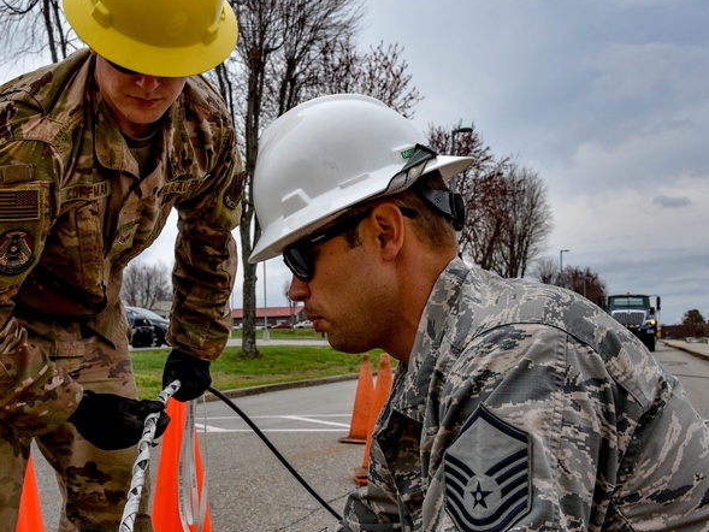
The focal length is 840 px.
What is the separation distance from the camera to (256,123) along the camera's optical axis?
21.8 meters

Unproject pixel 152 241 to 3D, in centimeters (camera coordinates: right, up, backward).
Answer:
(-65, 8, -267)

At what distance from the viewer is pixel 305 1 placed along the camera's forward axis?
19985 millimetres

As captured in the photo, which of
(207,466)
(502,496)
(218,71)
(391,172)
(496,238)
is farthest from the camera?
(496,238)

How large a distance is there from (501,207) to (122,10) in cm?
4136

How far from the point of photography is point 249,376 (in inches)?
680

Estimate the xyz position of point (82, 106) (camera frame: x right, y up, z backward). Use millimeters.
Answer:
(-726, 426, -2214)

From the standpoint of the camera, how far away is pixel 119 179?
2.31 m

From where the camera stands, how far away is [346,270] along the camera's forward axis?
177cm

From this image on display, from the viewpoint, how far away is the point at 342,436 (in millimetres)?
8386

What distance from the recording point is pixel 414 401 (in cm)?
160

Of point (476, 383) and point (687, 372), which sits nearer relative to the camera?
point (476, 383)

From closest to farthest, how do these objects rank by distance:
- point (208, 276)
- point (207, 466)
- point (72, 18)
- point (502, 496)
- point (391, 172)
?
1. point (502, 496)
2. point (391, 172)
3. point (72, 18)
4. point (208, 276)
5. point (207, 466)

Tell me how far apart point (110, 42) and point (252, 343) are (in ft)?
64.2

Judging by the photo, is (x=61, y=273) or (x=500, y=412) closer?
(x=500, y=412)

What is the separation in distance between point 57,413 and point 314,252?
0.86 metres

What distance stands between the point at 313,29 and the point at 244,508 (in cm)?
1689

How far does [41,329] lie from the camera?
7.74 ft

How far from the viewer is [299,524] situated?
186 inches

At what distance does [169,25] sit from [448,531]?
4.95 ft

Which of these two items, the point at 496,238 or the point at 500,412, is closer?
the point at 500,412

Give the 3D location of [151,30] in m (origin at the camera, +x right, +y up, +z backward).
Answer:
(-0.53, 0.61, -2.19)

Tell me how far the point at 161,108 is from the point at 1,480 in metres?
1.10
